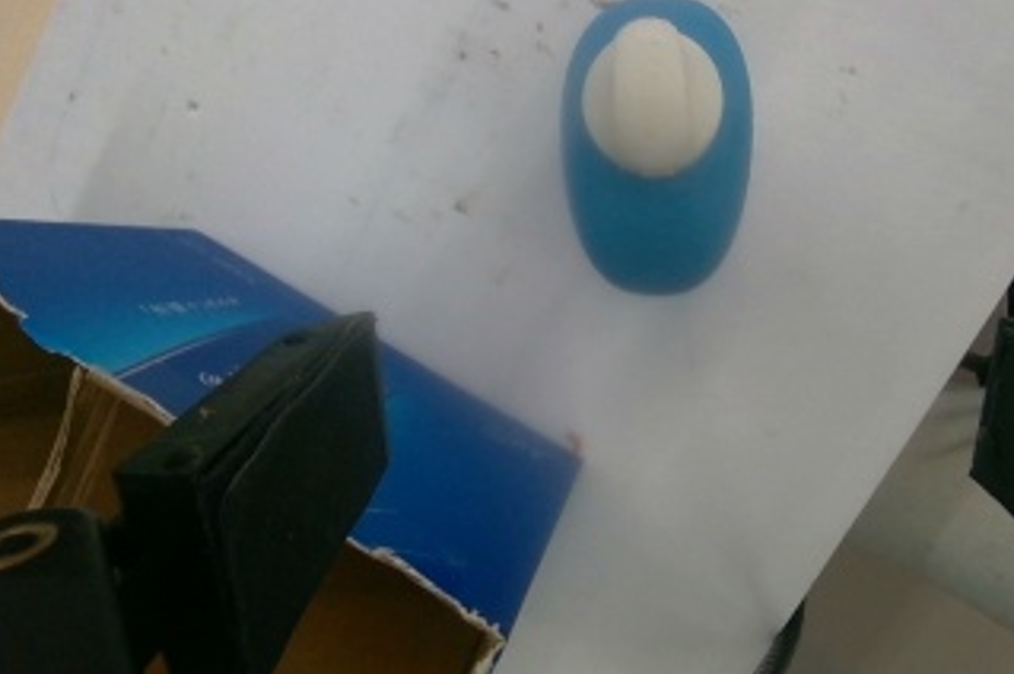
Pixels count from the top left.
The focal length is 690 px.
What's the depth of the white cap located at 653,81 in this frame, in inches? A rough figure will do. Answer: 6in
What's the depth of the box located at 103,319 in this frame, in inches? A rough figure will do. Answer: 9in
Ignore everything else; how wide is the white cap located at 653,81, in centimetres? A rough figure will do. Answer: 3cm
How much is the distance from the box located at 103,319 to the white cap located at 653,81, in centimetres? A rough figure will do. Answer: 21cm
